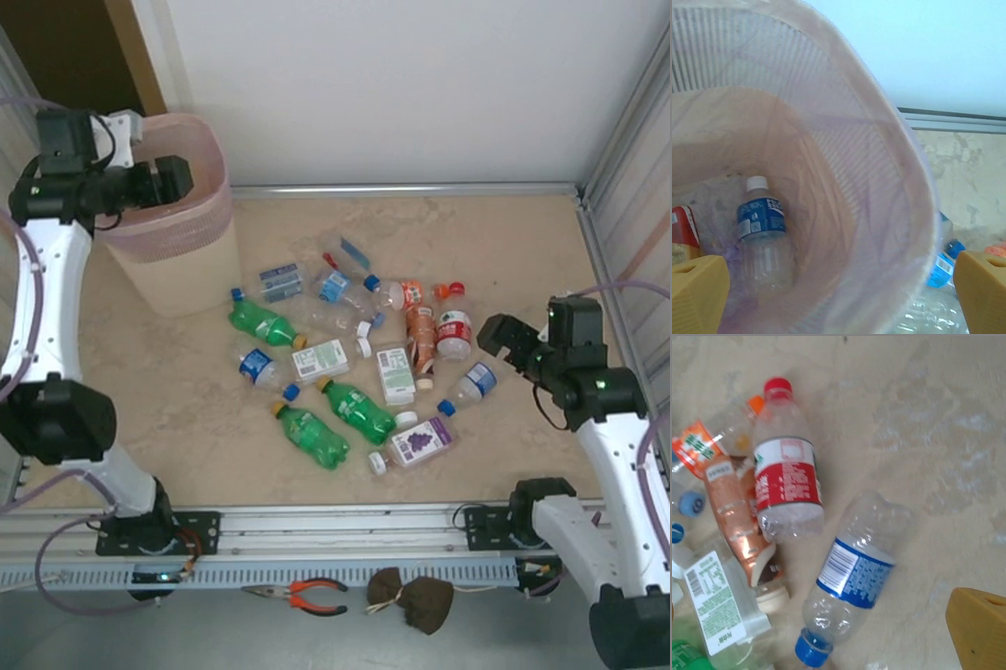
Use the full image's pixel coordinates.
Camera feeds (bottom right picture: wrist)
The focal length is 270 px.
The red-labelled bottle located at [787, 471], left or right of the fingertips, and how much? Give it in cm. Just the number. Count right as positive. -1.9
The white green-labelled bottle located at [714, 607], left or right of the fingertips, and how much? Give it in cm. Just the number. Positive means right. -9.6
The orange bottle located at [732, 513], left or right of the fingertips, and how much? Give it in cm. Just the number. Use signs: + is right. -7.6
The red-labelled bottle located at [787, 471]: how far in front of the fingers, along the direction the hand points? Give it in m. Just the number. 0.159
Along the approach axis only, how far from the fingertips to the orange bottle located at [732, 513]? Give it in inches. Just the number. 6.5
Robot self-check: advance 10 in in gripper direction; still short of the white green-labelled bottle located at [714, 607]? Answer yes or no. no
